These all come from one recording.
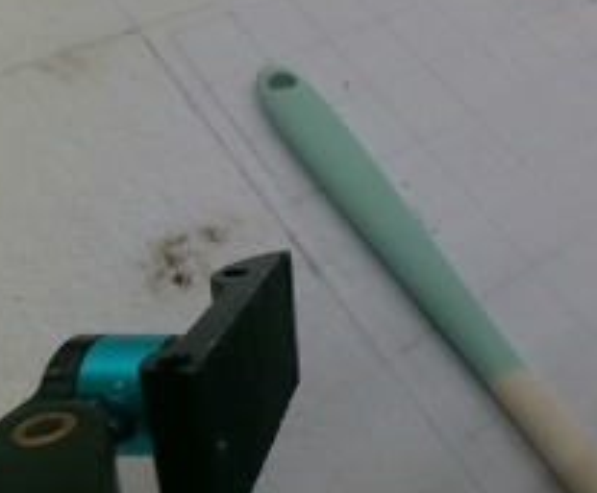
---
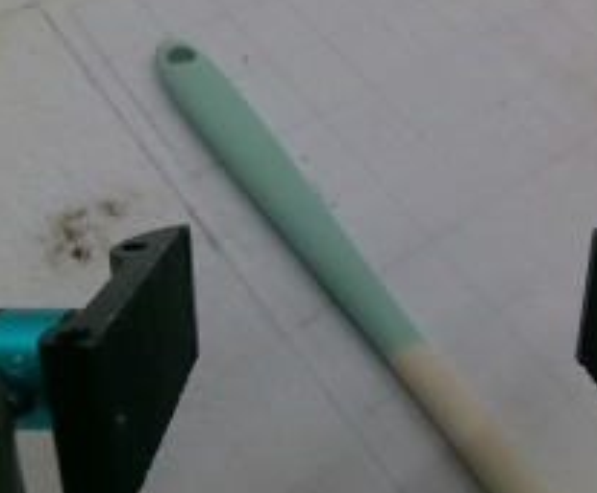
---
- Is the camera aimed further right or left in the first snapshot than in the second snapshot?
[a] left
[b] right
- a
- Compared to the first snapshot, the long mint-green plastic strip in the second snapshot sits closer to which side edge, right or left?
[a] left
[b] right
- a
